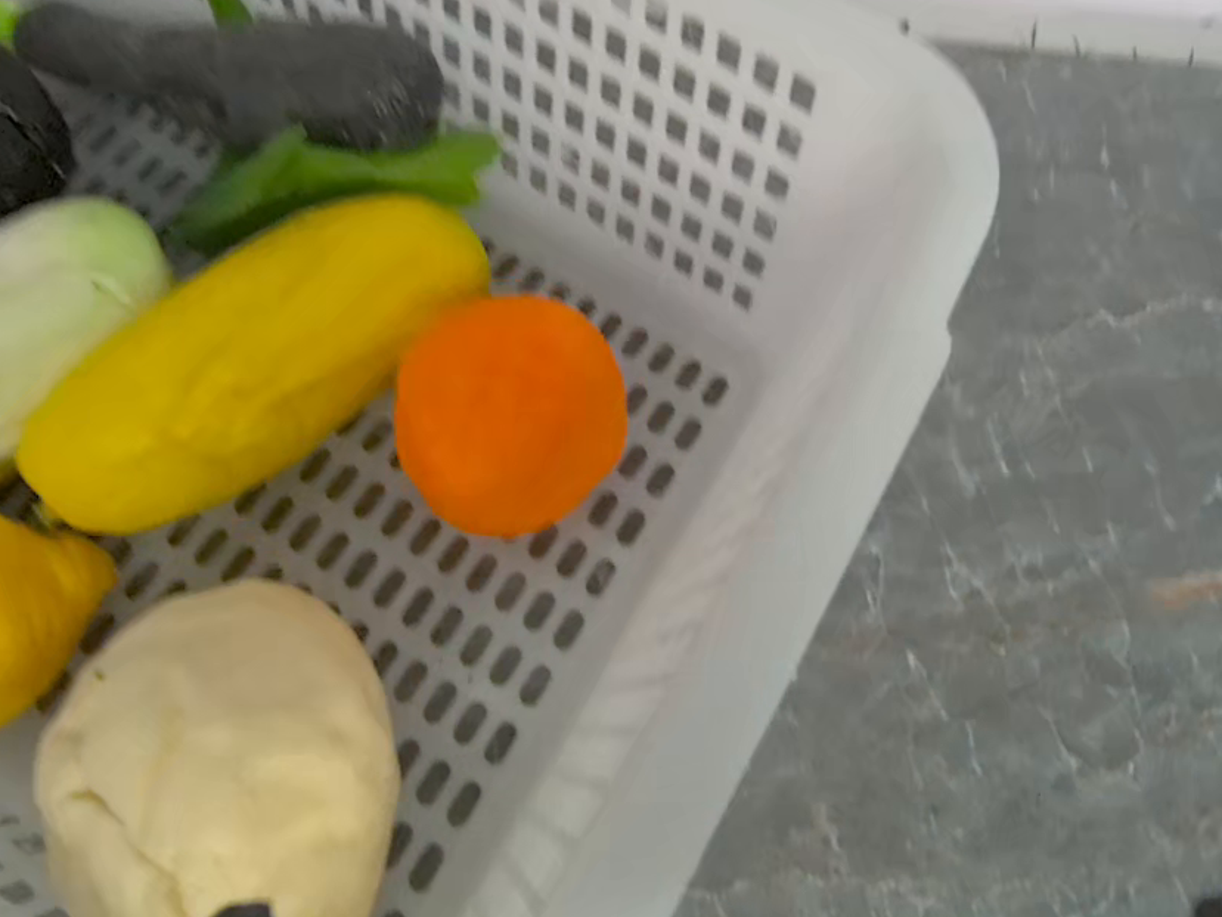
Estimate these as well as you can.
Would the centre of the photo get closer to the white perforated basket at (945, 217) if the white perforated basket at (945, 217) were nudged slightly rightward?
no

If the white perforated basket at (945, 217) gets towed away from the middle of the image, which side goes last, right or left?
left

